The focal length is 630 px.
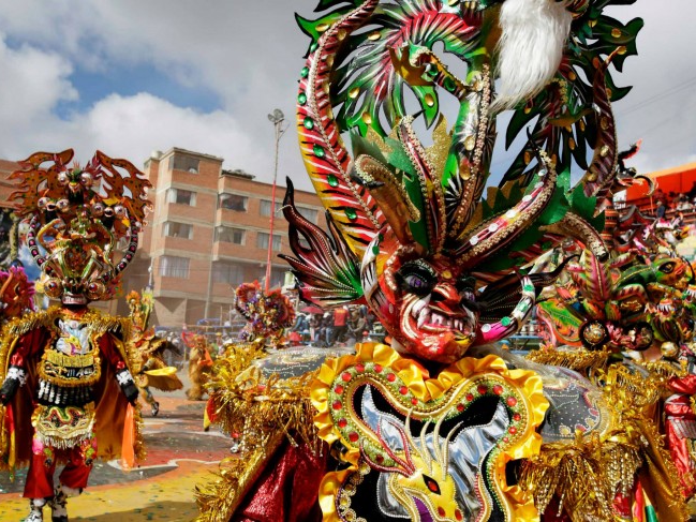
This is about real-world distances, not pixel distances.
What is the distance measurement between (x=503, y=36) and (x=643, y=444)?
148 cm

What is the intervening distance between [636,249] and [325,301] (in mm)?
4239

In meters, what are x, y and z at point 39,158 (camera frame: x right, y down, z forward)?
(-2.60, -0.87, 5.25)

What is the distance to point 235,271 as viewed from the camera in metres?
37.4

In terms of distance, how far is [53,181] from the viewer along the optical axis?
5.23 m

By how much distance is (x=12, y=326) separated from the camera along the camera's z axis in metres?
4.82

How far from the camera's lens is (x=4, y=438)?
188 inches

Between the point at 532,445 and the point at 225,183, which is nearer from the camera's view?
the point at 532,445

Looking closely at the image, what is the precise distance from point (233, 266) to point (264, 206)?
165 inches

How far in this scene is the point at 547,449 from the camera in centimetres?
185

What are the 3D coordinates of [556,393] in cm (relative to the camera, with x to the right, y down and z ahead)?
(67, 43, 206)

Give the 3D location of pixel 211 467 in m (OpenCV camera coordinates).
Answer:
(-1.65, 2.50, 7.59)

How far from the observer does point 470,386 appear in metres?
1.96

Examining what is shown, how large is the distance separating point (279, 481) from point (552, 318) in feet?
12.5

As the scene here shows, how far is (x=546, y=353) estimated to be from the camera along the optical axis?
4183 millimetres

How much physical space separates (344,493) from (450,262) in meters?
0.81

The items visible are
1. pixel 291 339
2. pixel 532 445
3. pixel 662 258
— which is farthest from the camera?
pixel 291 339

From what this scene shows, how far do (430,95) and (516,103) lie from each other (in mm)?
554

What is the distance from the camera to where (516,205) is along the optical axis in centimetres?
213

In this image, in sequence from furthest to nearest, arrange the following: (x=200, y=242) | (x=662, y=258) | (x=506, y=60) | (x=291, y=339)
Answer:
(x=200, y=242) → (x=291, y=339) → (x=662, y=258) → (x=506, y=60)

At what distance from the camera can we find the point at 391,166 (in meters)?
2.05

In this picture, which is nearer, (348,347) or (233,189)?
(348,347)

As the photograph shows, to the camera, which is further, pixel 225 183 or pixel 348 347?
pixel 225 183
